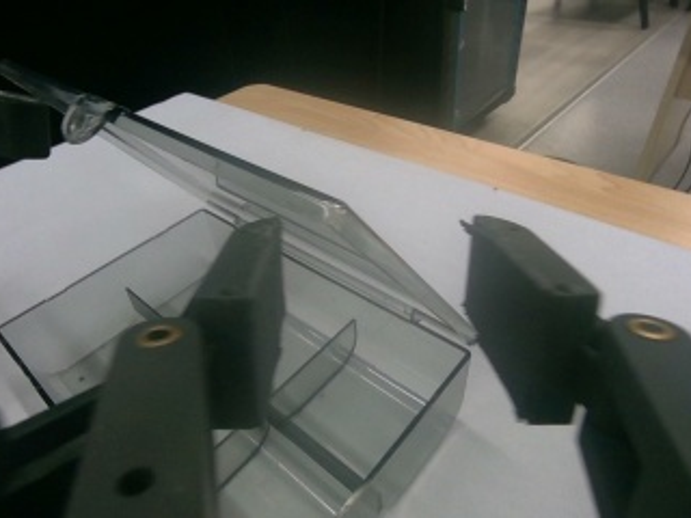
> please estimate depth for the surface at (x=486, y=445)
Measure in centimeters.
~20.4 cm
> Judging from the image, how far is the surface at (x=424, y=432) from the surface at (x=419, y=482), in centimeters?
~3.2 cm
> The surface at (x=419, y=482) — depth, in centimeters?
~19.4 cm
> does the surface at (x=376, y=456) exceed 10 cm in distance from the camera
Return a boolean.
true
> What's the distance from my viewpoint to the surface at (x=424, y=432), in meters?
~0.177 m
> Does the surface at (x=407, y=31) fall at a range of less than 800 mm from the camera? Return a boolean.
false
